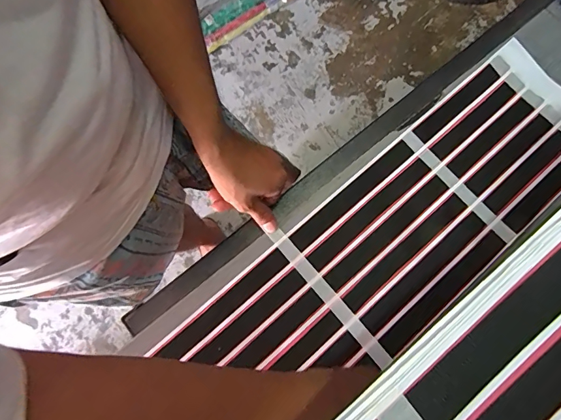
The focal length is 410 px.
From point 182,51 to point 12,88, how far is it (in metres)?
0.166

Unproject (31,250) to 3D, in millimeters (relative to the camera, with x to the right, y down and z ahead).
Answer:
(-245, 40, 443)

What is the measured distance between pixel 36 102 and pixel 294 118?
4.001 feet

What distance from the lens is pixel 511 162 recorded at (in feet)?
1.806

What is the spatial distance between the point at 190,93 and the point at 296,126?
105.4 centimetres

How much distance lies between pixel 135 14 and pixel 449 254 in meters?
0.456

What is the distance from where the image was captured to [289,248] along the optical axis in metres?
0.557

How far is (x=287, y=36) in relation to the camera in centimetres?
154.5

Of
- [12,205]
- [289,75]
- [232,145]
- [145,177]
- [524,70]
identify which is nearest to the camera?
[12,205]

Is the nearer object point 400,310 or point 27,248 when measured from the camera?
point 27,248

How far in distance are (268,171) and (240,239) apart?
13.1 centimetres

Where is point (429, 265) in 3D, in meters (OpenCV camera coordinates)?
(0.200, 0.074, 0.539)

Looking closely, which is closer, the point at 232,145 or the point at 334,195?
the point at 232,145

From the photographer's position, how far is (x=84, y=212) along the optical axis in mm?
461

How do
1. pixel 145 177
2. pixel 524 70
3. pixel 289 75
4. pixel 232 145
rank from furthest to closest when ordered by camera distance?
pixel 289 75
pixel 524 70
pixel 145 177
pixel 232 145

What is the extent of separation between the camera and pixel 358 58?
1.501 metres

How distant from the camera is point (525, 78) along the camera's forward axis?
57.9cm

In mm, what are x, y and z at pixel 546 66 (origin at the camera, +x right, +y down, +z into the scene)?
(402, -218, 577)

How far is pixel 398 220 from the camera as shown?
1.841 feet

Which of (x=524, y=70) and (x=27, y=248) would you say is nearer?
(x=27, y=248)

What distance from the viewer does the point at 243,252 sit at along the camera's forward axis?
1.855 feet

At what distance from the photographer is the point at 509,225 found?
526 mm

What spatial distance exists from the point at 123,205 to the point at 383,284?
13.22 inches
